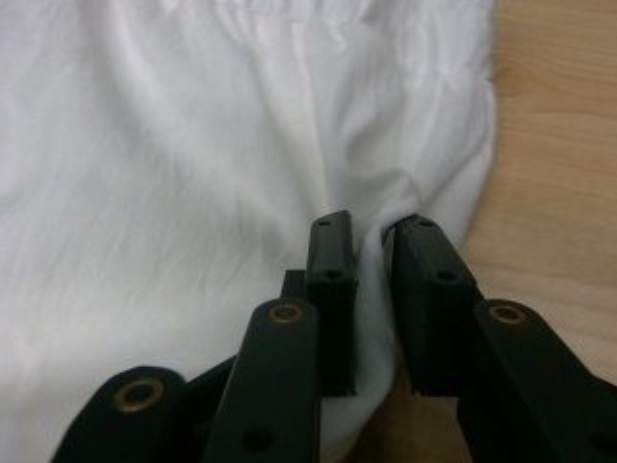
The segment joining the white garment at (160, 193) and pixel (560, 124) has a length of 0.123 m.
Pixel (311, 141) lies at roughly 0.105 m from the camera.
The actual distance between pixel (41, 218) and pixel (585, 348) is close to 0.140 m.
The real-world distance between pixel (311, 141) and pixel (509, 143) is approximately 0.067 m.
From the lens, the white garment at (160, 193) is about 0.109 m away.
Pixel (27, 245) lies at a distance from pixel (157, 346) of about 0.045 m.
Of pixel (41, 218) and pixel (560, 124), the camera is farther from pixel (560, 124).
